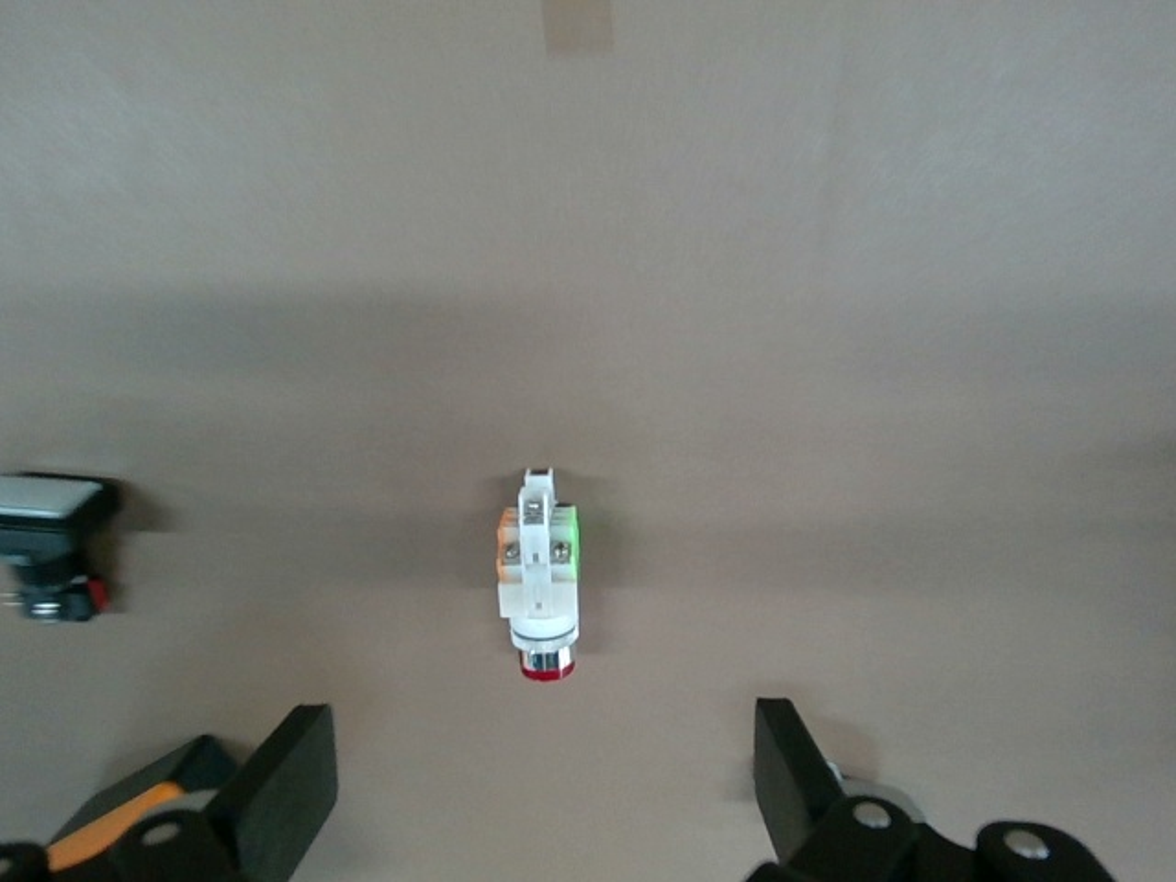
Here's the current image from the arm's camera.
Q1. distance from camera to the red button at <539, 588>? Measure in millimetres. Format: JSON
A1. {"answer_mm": 270}

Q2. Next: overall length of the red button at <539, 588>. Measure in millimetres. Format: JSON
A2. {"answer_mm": 85}

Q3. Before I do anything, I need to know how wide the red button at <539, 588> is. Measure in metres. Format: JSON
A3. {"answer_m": 0.031}

